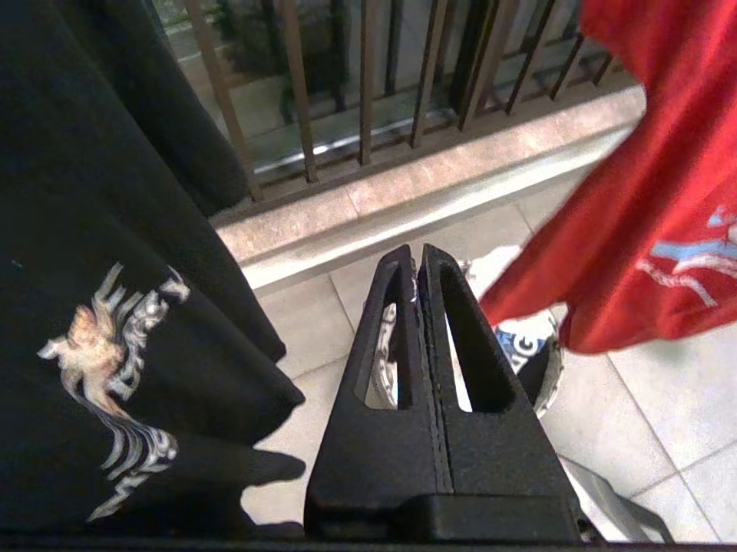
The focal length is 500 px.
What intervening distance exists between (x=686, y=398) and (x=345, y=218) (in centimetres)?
100.4

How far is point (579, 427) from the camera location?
1238 mm

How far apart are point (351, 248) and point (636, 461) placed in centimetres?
89.6

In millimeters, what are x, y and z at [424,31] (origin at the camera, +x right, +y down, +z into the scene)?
(105, -460, 931)

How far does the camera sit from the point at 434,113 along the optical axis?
1165 millimetres

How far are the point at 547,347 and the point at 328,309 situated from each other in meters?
0.55

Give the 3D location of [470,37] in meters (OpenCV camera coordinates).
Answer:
(0.204, -0.475, 0.984)

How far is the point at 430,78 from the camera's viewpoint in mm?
989

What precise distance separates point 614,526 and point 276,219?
931 millimetres

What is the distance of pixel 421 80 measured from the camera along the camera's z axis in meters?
1.00

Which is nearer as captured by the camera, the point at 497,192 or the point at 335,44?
the point at 335,44

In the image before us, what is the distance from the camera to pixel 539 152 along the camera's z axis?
120.6 cm

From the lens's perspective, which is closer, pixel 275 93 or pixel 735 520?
pixel 275 93

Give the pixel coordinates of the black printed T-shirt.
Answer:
(32,269)

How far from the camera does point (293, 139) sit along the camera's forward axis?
1037 mm

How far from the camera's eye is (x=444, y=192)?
3.908 ft

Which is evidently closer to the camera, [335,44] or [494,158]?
[335,44]

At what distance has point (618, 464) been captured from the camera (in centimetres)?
121.8
